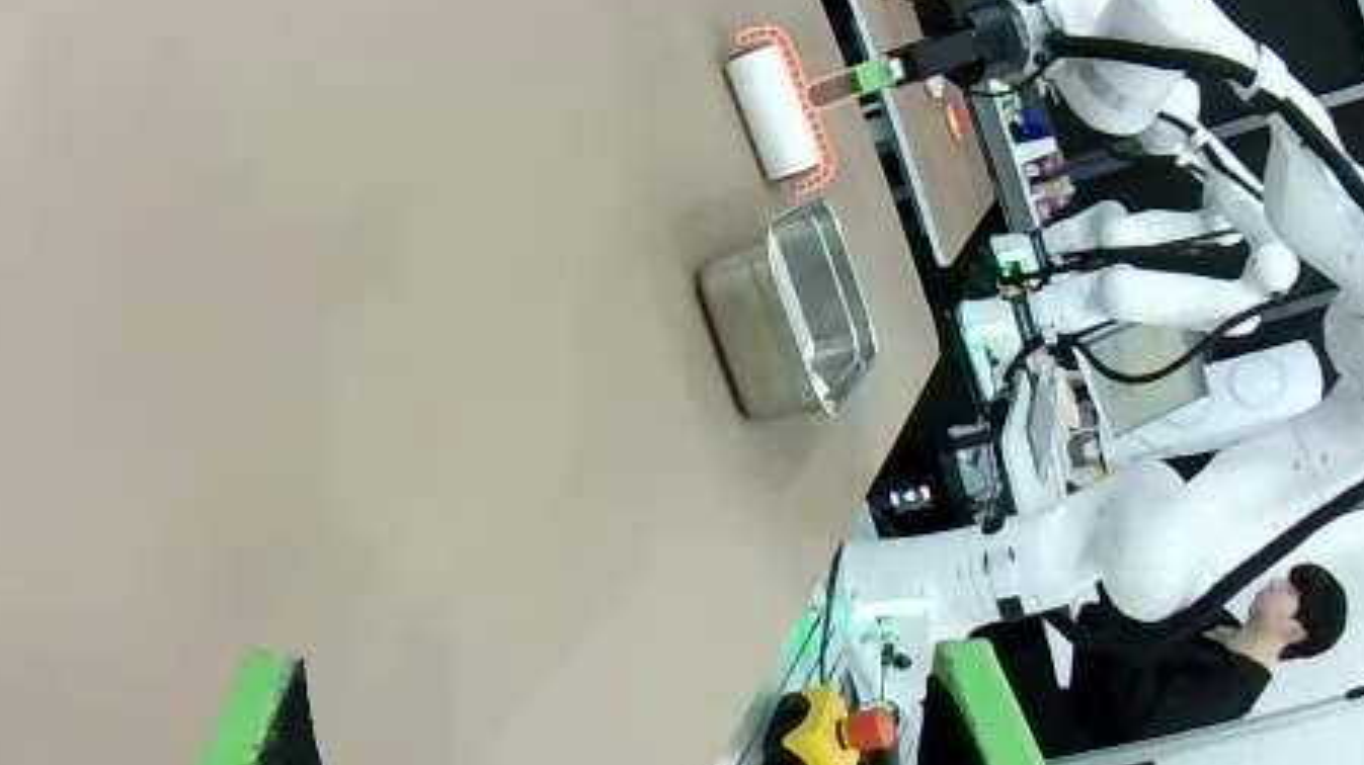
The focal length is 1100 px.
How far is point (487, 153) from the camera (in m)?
0.51
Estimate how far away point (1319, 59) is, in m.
3.90
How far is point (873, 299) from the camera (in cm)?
106.7
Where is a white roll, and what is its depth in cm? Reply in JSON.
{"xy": [760, 77], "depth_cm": 83.8}
